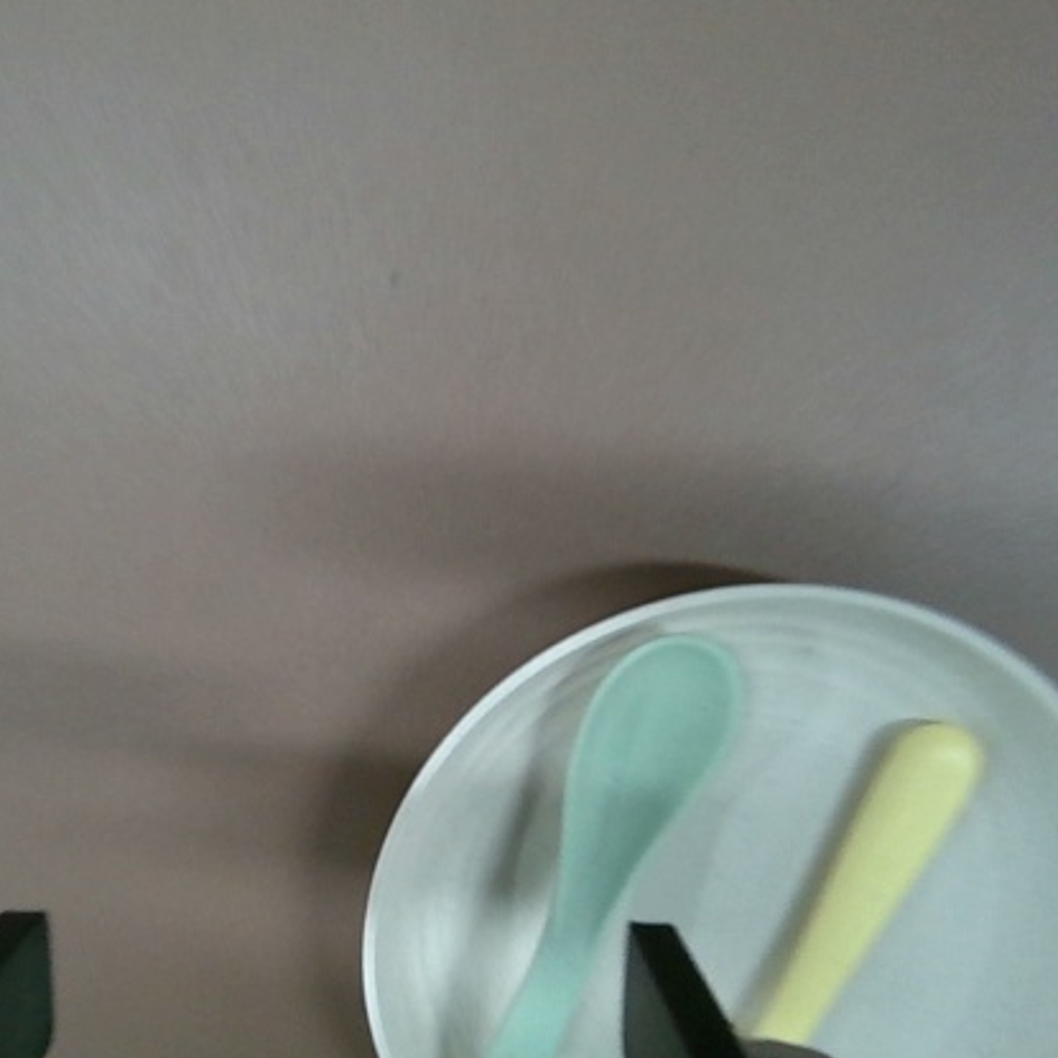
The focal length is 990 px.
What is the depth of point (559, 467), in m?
0.247
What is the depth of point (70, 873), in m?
0.270
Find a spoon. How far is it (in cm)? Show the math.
Pixel: (921, 783)
Edges: (789, 1040), (951, 725)
Apparent size = √((951 − 789)² + (1040 − 725)²) = 354 px
Physical size ≈ 9.8 cm
Depth = focal length × physical size / apparent size = 990 × 9.8 / 354 = 27.4 cm
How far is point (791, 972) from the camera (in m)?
0.271
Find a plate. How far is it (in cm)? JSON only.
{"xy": [1000, 990], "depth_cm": 27.4}
